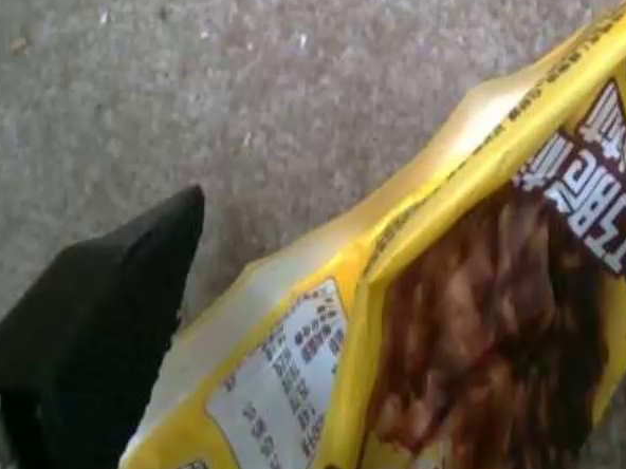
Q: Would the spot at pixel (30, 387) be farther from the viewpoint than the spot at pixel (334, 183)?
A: No
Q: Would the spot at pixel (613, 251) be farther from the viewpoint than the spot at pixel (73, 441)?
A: Yes
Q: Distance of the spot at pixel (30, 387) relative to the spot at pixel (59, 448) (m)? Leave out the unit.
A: 0.008
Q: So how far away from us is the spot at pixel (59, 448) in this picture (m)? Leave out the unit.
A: 0.076
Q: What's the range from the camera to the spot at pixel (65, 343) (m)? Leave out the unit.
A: 0.078
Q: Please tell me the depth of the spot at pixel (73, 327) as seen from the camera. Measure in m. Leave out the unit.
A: 0.081
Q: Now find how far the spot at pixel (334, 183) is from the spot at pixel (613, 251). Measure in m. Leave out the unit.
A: 0.077
